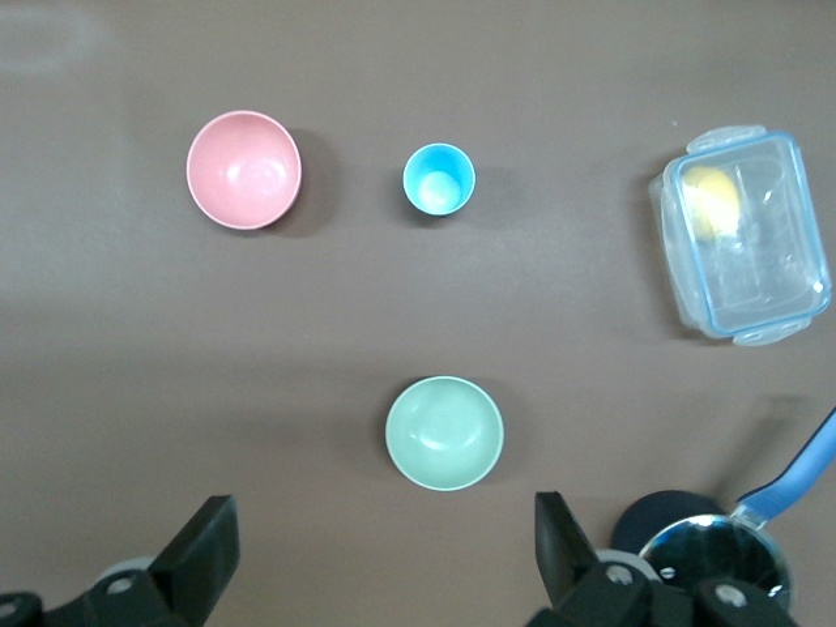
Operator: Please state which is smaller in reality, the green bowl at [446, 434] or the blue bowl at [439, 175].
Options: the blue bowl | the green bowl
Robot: the blue bowl
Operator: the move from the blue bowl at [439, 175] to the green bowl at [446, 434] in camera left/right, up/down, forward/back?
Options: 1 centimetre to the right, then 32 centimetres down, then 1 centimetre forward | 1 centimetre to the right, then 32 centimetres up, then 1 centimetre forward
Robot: 1 centimetre to the right, then 32 centimetres down, then 1 centimetre forward
